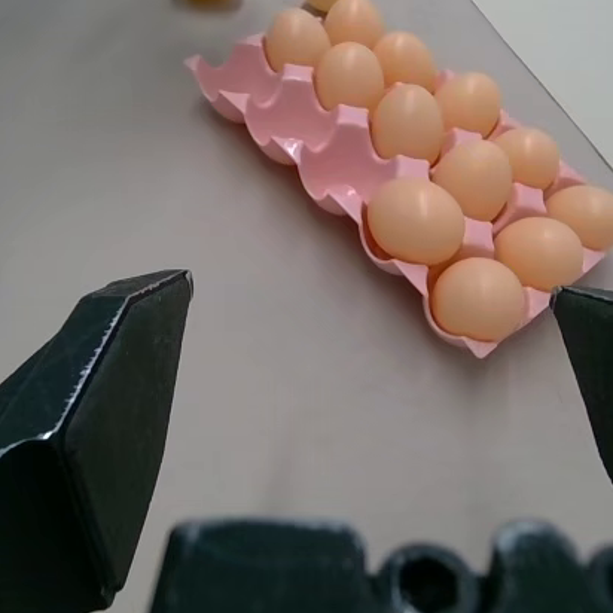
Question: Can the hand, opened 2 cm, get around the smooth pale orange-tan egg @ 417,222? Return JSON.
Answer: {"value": false}

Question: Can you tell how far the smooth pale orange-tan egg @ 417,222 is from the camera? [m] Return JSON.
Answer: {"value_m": 0.264}

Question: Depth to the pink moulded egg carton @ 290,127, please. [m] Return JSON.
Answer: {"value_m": 0.327}

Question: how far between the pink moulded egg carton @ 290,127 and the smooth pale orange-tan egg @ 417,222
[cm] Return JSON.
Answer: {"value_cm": 10.5}

